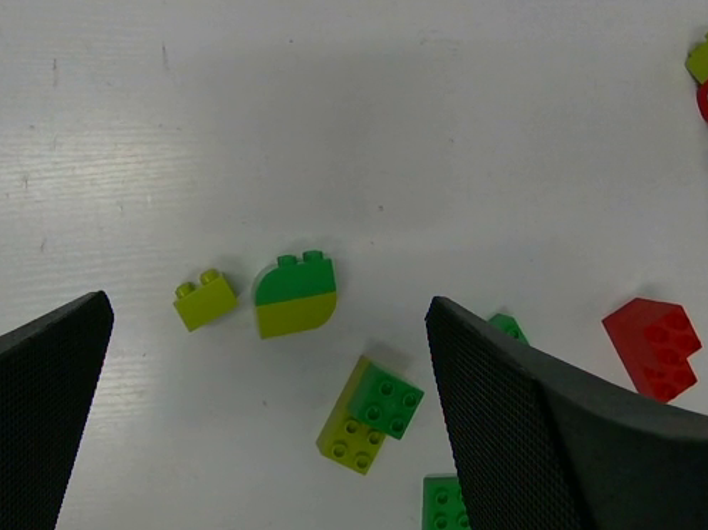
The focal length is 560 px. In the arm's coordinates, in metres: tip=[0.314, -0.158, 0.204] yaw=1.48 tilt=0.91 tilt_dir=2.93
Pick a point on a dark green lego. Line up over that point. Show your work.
Dark green lego: pixel (383, 403)
Where the gripper would land: (234, 272)
Error right in the picture ≈ 0.084 m
Error up in the picture ≈ -0.073 m
Picture right, in the arm's axes = (cos(yaw), sin(yaw)) = (cos(1.48), sin(1.48)) = (0.091, 0.996)
Picture up, in the arm's axes = (-sin(yaw), cos(yaw)) = (-0.996, 0.091)
Move = error right × picture right + error up × picture up = 0.084 × (0.091, 0.996) + (-0.073) × (-0.996, 0.091) = (0.080, 0.077) m
Target = tip + move = (0.314, -0.158) + (0.080, 0.077) = (0.394, -0.081) m
Distance to move = √(0.080² + 0.077²) = 0.111 m
Lined up already (within 0.02 m)? 0.111 ≥ 0.02, so no
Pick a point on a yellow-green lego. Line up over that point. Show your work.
Yellow-green lego: pixel (210, 301)
Where the gripper would land: (234, 272)
Error right in the picture ≈ -0.015 m
Error up in the picture ≈ -0.014 m
Picture right, in the arm's axes = (cos(yaw), sin(yaw)) = (cos(1.48), sin(1.48)) = (0.091, 0.996)
Picture up, in the arm's axes = (-sin(yaw), cos(yaw)) = (-0.996, 0.091)
Move = error right × picture right + error up × picture up = -0.015 × (0.091, 0.996) + (-0.014) × (-0.996, 0.091) = (0.013, -0.016) m
Target = tip + move = (0.314, -0.158) + (0.013, -0.016) = (0.327, -0.174) m
Distance to move = √(0.013² + (-0.016)²) = 0.021 m
Lined up already (within 0.02 m)? 0.021 ≥ 0.02, so no
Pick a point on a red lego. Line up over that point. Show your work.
Red lego: pixel (653, 336)
Where the gripper would land: (234, 272)
Error right in the picture ≈ 0.257 m
Error up in the picture ≈ -0.038 m
Picture right, in the arm's axes = (cos(yaw), sin(yaw)) = (cos(1.48), sin(1.48)) = (0.091, 0.996)
Picture up, in the arm's axes = (-sin(yaw), cos(yaw)) = (-0.996, 0.091)
Move = error right × picture right + error up × picture up = 0.257 × (0.091, 0.996) + (-0.038) × (-0.996, 0.091) = (0.061, 0.253) m
Target = tip + move = (0.314, -0.158) + (0.061, 0.253) = (0.375, 0.095) m
Distance to move = √(0.061² + 0.253²) = 0.260 m
Lined up already (within 0.02 m)? 0.260 ≥ 0.02, so no
